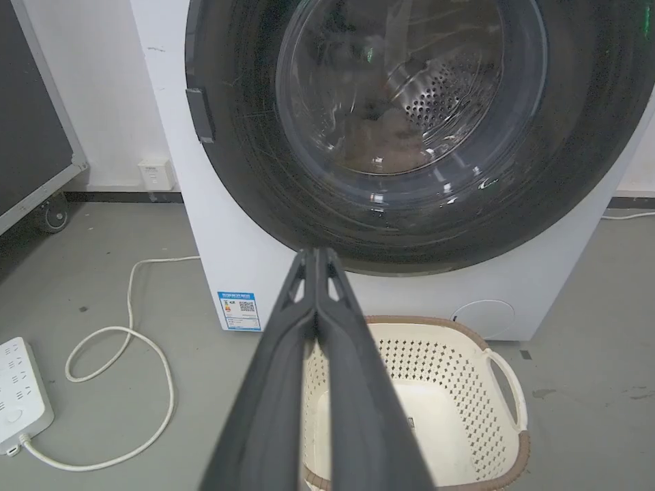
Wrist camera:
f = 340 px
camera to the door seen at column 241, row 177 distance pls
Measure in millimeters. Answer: around 432 mm
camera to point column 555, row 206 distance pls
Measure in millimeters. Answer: around 412 mm
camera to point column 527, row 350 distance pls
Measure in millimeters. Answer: around 677 mm
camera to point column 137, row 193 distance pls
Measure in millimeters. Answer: around 1152 mm
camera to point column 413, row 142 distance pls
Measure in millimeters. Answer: around 464 mm
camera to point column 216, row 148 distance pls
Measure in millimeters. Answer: around 409 mm
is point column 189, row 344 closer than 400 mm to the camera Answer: no
